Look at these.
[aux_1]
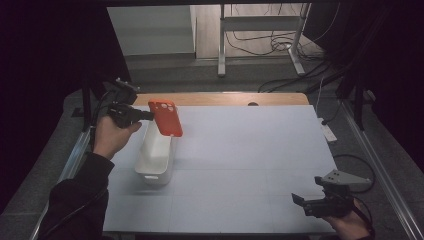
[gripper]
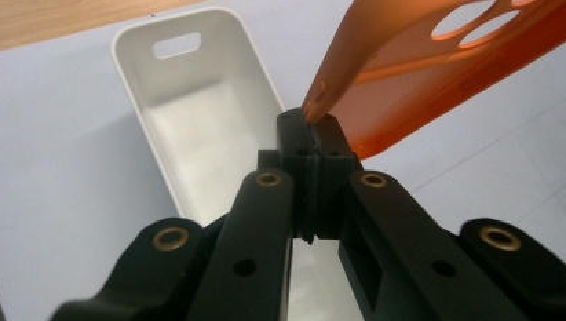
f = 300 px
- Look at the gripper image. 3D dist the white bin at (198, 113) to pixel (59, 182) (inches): 5.3
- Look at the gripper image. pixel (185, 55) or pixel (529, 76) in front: pixel (185, 55)
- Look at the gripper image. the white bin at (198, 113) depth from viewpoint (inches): 11.8
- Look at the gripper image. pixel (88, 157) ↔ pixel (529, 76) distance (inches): 21.8
